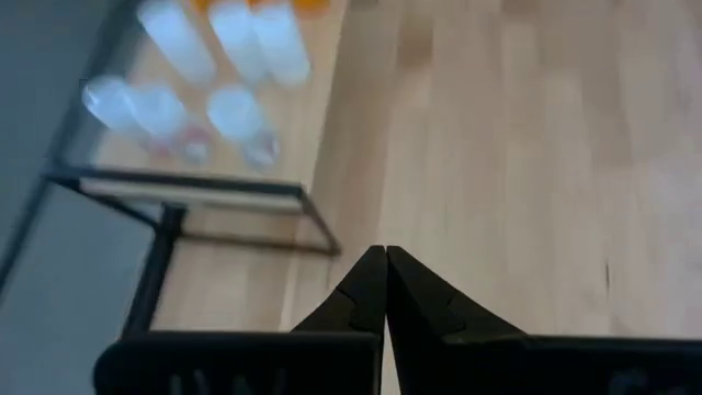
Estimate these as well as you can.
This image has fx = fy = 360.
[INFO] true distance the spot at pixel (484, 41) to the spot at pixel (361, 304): 509 millimeters
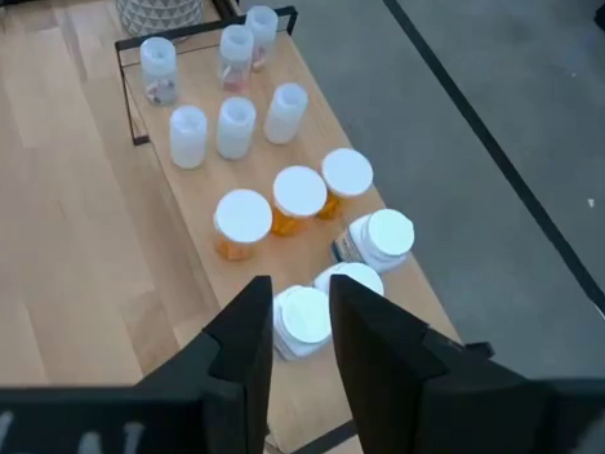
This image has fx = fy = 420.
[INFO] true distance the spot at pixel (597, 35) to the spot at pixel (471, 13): 687 millimeters
